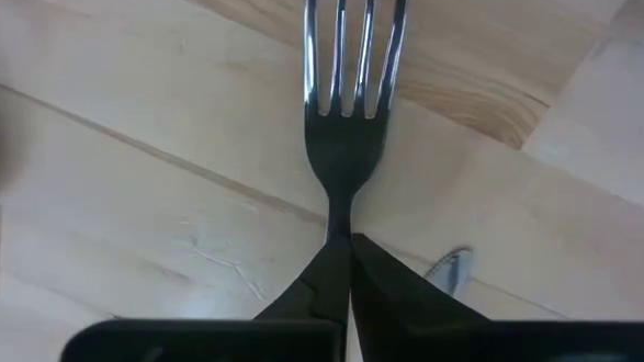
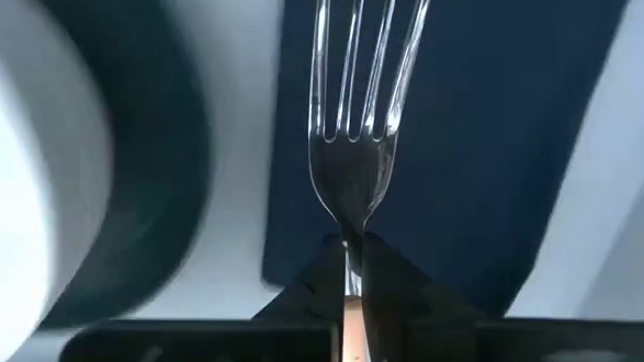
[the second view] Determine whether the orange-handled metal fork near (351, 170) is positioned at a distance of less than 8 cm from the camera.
no
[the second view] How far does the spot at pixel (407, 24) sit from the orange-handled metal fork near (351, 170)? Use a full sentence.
The distance from the orange-handled metal fork near (351, 170) to the spot at pixel (407, 24) is 5.7 cm.
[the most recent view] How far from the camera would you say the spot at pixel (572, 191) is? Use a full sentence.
The distance from the camera to the spot at pixel (572, 191) is 15.2 cm.
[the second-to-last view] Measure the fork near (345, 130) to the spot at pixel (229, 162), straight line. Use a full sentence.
The fork near (345, 130) and the spot at pixel (229, 162) are 3.6 cm apart.
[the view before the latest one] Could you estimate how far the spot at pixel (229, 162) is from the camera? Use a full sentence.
Measured from the camera, the spot at pixel (229, 162) is 10.6 cm away.
